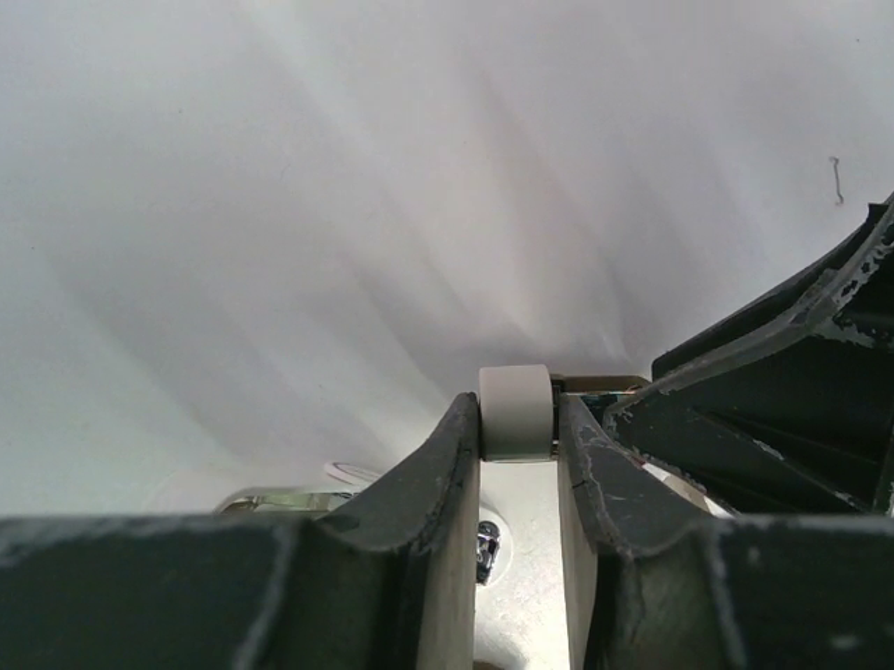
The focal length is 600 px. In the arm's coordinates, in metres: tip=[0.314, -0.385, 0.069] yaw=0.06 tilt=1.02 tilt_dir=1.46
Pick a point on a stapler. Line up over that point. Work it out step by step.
Stapler: pixel (517, 408)
Spot straight below the gripper: (521, 410)
Error right in the picture: about -0.006 m
Error up in the picture: about 0.000 m
Picture right, in the arm's axes = (cos(yaw), sin(yaw)) = (cos(0.06), sin(0.06)) = (0.998, 0.060)
Picture up, in the arm's axes = (-sin(yaw), cos(yaw)) = (-0.060, 0.998)
Move = error right * picture right + error up * picture up = -0.006 * (0.998, 0.060) + 0.000 * (-0.060, 0.998) = (-0.006, 0.000) m
New position = tip + move = (0.314, -0.385) + (-0.006, 0.000) = (0.308, -0.385) m
Length of the move = sqrt((-0.006)^2 + 0.000^2) = 0.006 m
Lined up to begin with (within 0.02 m)? 0.006 < 0.02, so yes
